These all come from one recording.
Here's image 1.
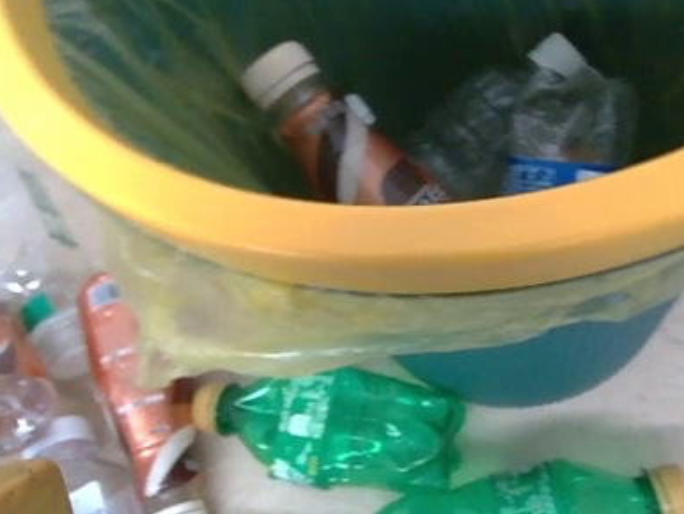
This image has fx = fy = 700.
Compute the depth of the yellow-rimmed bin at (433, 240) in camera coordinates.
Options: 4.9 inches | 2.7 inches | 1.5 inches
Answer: 4.9 inches
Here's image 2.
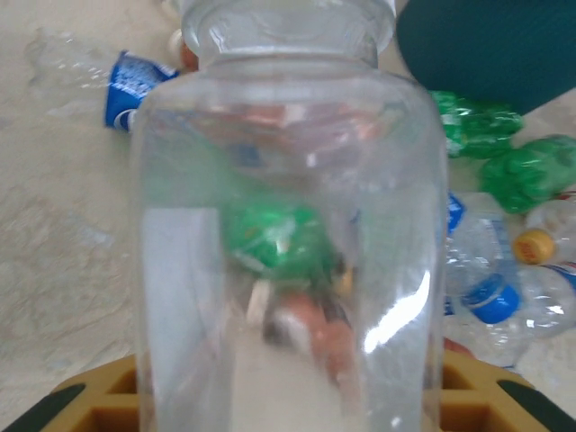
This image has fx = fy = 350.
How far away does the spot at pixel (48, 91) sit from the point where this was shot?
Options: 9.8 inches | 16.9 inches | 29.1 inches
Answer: 9.8 inches
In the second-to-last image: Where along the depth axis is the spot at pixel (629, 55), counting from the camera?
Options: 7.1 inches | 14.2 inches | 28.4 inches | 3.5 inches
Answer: 14.2 inches
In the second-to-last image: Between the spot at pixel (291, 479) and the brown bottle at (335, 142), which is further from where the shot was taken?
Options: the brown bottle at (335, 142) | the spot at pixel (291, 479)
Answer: the spot at pixel (291, 479)
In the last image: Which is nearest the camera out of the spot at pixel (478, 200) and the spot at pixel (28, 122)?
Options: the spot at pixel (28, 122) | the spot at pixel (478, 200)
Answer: the spot at pixel (28, 122)
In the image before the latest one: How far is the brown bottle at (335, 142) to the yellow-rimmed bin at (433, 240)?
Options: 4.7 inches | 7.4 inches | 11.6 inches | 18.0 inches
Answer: 7.4 inches
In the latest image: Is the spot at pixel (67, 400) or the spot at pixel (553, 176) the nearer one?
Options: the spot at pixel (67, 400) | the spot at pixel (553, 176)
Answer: the spot at pixel (67, 400)
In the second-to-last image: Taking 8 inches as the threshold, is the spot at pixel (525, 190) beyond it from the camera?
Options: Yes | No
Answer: Yes
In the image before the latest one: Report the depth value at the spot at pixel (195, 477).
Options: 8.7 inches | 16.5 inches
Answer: 16.5 inches
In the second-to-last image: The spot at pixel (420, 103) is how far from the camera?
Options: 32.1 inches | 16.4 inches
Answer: 16.4 inches
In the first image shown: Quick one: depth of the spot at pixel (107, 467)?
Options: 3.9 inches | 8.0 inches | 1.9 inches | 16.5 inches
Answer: 16.5 inches
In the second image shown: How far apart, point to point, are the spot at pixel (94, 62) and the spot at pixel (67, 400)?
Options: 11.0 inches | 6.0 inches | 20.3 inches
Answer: 11.0 inches
